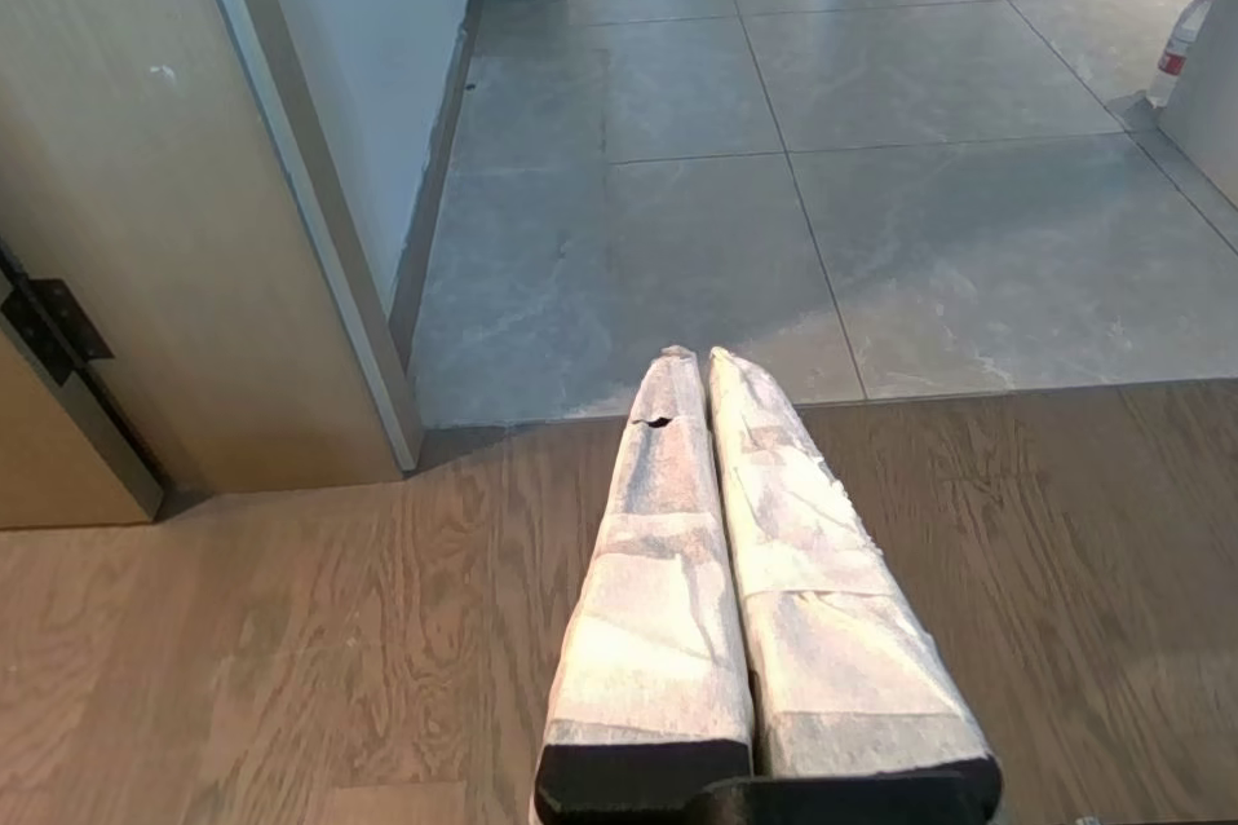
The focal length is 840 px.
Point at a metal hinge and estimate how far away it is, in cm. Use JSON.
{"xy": [44, 313], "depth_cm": 78.4}
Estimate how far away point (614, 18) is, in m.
1.890
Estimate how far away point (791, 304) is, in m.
1.171
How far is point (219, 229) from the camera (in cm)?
72.8
